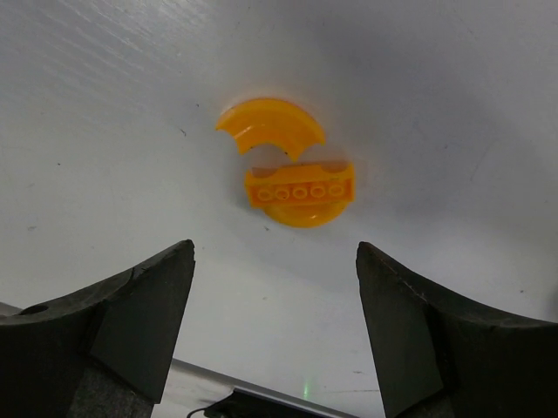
what is distance of pixel (398, 99) to the camera
Answer: 13.2 cm.
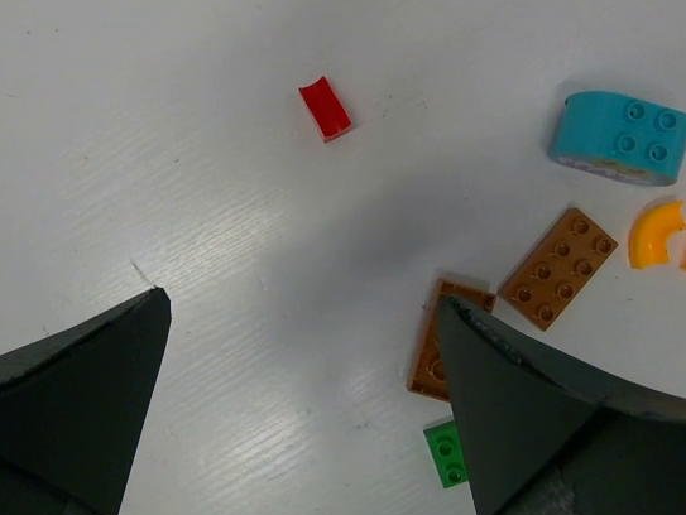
what is distance of pixel (543, 321) to the camera
Answer: 27.2 cm.
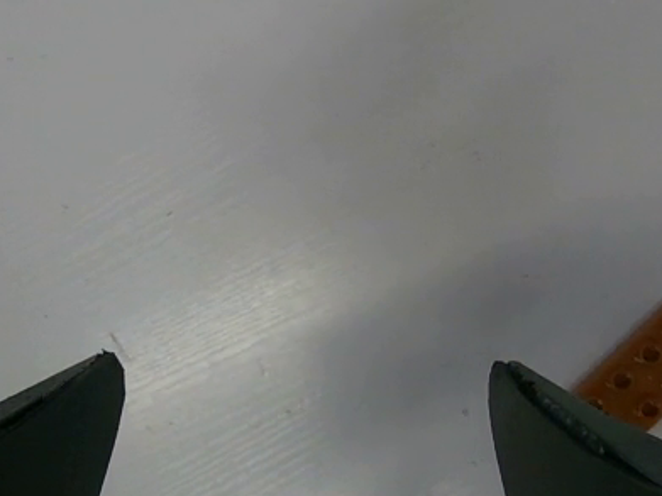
what is distance of pixel (612, 241) to the camera
Answer: 28.6 cm.
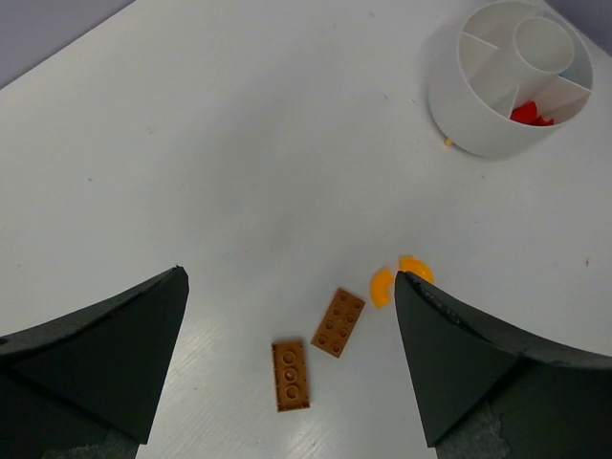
what is distance of pixel (188, 14) to the camera
Answer: 44.9 cm.
